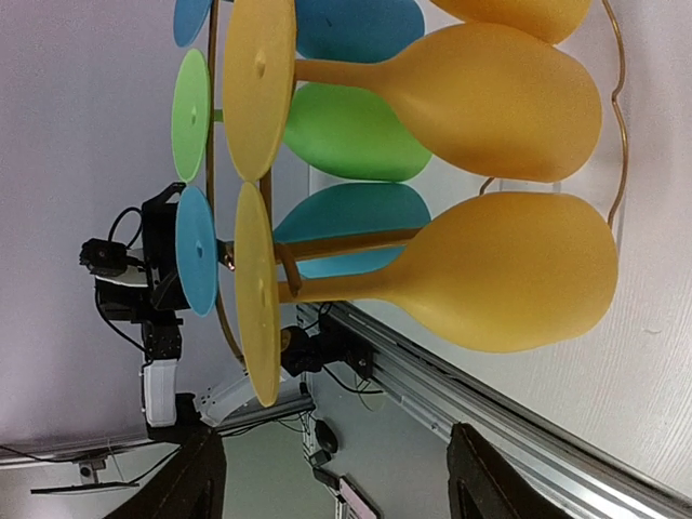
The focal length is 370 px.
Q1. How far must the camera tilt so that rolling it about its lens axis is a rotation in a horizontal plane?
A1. 58°

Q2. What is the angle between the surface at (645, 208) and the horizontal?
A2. 0°

